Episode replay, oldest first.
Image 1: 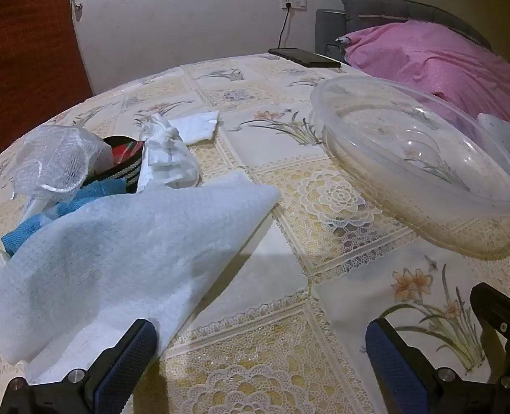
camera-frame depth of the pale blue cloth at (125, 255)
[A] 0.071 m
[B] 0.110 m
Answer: B
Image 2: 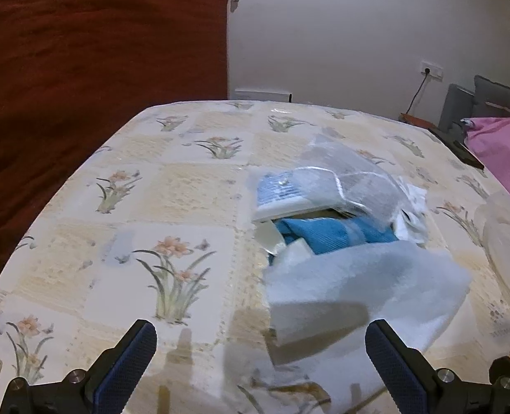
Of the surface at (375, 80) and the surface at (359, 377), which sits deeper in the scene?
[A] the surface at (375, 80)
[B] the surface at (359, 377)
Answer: A
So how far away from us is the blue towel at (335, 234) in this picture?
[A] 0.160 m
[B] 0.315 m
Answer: A
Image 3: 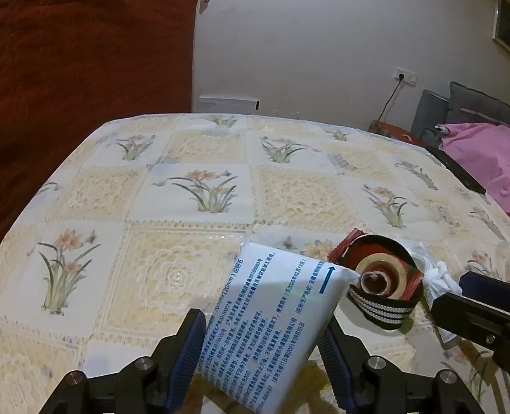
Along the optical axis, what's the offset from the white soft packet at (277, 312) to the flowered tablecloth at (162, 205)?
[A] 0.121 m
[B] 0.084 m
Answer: A
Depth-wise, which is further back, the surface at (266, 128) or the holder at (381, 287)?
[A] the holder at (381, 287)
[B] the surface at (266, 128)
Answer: B
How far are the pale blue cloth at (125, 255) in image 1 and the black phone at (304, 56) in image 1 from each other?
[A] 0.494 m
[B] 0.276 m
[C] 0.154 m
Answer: A
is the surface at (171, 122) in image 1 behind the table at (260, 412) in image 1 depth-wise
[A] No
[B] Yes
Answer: B
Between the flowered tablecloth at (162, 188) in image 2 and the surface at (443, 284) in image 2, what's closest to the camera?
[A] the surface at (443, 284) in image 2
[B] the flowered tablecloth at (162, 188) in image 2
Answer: A
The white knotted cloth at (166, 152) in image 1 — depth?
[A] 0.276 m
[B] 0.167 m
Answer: B
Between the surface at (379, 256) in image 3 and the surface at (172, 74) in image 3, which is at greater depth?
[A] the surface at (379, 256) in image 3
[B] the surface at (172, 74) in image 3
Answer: B
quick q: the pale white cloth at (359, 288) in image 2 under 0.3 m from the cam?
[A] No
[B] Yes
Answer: B
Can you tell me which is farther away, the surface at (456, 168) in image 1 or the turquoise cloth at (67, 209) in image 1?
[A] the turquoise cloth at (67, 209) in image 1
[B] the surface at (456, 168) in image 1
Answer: B
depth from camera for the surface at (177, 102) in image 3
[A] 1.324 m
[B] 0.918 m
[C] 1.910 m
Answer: A
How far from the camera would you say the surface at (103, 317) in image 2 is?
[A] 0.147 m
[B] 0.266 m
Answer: A
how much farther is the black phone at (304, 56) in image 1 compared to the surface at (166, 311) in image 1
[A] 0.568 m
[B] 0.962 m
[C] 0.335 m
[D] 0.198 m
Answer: C
